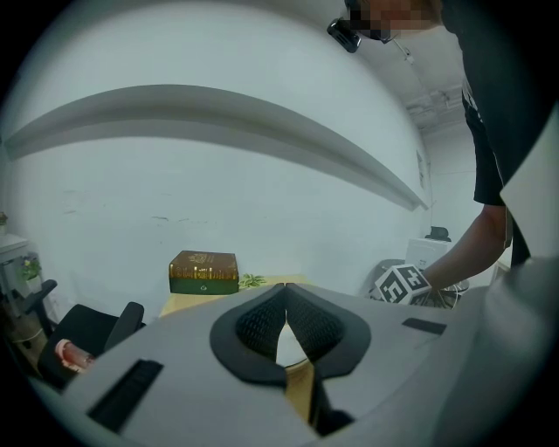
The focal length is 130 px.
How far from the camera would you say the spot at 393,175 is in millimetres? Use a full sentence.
Seen from the camera, the spot at 393,175 lies at a depth of 852 millimetres.
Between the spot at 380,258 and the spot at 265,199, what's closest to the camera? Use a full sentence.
Of the two, the spot at 380,258 and the spot at 265,199, the one nearest the camera is the spot at 265,199.
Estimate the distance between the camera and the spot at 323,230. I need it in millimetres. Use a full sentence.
The distance between the lens and the spot at 323,230 is 766 millimetres.
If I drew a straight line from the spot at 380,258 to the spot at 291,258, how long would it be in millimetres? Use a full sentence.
Between the spot at 380,258 and the spot at 291,258, the distance is 1073 millimetres.
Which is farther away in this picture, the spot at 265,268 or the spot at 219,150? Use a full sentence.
In this photo, of the spot at 265,268 and the spot at 219,150, the more distant one is the spot at 265,268.
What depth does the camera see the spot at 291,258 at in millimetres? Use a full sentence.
The spot at 291,258 lies at roughly 690 millimetres from the camera.
